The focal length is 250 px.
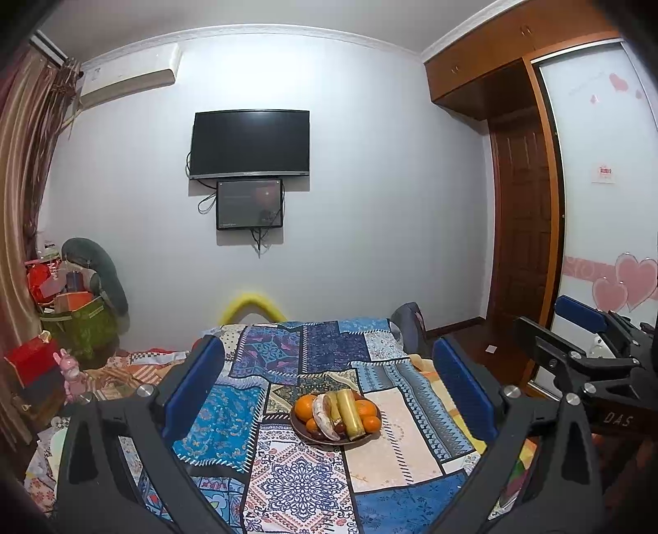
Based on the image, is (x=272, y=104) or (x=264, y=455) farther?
(x=272, y=104)

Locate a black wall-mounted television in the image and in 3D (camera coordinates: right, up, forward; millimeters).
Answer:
[249, 143], at (-474, 719, 1330)

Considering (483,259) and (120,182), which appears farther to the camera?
(483,259)

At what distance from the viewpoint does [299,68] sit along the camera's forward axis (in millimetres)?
1378

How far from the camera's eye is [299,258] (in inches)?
62.84

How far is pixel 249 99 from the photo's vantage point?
1.333m

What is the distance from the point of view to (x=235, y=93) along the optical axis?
4.255ft

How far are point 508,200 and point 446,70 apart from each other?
1245 mm

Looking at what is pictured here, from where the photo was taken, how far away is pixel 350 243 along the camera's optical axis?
1681mm

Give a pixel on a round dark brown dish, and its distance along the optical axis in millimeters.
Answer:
(304, 434), 411 millimeters

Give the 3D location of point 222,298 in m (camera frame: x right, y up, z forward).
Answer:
(-0.677, -0.208, 1.489)

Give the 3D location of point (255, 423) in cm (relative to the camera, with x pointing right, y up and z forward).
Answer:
(-15.8, -33.8, 44.6)

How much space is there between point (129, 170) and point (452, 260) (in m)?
2.547

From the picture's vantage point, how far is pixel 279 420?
464mm

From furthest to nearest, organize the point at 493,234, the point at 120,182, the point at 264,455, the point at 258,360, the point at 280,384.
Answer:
the point at 493,234, the point at 120,182, the point at 258,360, the point at 280,384, the point at 264,455

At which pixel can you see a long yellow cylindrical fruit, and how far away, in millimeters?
[350,413], 428 millimeters

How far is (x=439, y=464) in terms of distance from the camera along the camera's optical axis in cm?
32.4

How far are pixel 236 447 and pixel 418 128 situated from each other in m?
2.147

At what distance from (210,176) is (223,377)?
1.156 metres

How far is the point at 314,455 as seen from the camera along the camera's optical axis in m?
0.377
